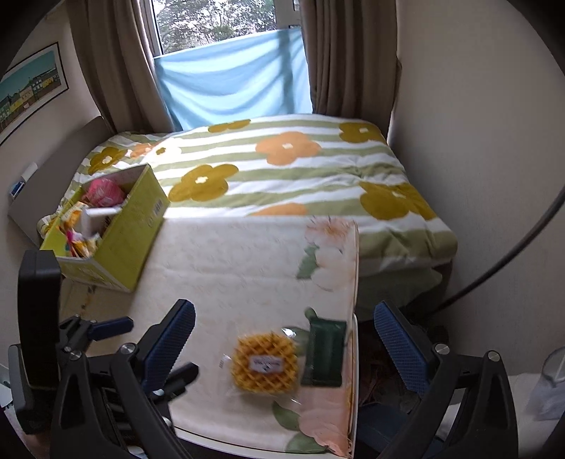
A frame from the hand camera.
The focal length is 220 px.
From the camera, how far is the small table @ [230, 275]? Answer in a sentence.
I'd estimate 0.350 m.
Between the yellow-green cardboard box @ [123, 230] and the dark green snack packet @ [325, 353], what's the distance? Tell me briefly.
About 0.378 m apart.
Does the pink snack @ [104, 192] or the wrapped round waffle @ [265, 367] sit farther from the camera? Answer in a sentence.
The pink snack is farther.
